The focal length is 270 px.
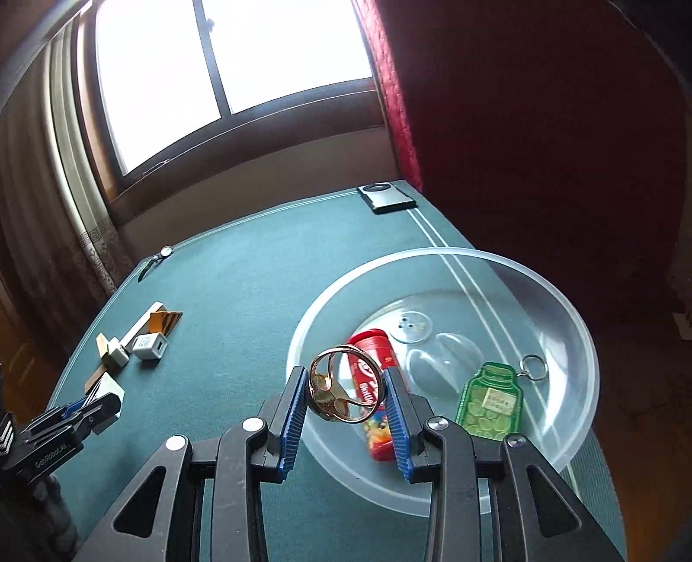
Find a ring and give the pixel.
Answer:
(341, 384)

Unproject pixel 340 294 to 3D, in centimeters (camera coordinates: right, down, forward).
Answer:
(-0.6, -0.9, 23.0)

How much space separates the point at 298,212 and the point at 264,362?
0.369m

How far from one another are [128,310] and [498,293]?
1.970 ft

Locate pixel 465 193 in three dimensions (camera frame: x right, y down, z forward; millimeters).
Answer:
(241, -227, 473)

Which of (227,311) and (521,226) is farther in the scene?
(521,226)

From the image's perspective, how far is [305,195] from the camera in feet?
2.354

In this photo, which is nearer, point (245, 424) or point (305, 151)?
point (245, 424)

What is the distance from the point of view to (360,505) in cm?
12.7

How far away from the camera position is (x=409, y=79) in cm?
34.2

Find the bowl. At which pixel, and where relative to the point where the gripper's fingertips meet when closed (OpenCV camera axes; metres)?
(562, 302), offset (0.172, -0.038, 0.035)

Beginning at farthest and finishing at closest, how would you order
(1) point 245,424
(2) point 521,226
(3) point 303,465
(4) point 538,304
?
(2) point 521,226, (4) point 538,304, (3) point 303,465, (1) point 245,424

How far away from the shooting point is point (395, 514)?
0.388 feet

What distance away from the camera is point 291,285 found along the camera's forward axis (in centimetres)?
31.1

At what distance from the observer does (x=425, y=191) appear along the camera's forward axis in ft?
1.569

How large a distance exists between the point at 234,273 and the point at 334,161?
475 mm

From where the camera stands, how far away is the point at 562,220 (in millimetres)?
499

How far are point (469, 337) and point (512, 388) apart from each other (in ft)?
0.224

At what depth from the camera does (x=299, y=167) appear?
669 mm
